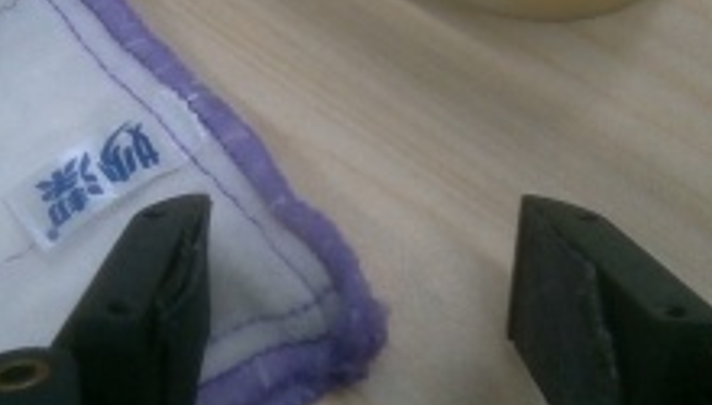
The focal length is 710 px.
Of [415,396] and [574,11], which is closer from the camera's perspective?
[415,396]

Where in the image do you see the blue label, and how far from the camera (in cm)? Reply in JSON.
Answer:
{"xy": [95, 183], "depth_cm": 12.2}

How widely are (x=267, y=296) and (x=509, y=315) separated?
0.039m

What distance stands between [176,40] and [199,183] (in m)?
0.032

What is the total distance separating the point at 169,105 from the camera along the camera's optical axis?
0.127 m

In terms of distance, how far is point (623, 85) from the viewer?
13.4cm

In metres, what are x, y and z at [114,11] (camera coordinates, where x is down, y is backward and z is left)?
(-0.037, -0.133, 0.047)

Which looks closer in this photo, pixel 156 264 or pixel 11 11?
pixel 156 264

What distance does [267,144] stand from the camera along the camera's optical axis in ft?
0.421

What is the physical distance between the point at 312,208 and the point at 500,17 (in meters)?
0.053

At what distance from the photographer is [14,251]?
11.9 cm

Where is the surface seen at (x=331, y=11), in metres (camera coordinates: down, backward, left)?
(-0.038, -0.138, 0.005)

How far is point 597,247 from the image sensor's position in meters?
0.083

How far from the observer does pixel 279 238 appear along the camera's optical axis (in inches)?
4.70

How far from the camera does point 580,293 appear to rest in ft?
0.265

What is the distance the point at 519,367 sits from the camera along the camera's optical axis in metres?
0.115

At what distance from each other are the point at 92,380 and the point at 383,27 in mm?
94

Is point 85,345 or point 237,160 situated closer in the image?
point 85,345
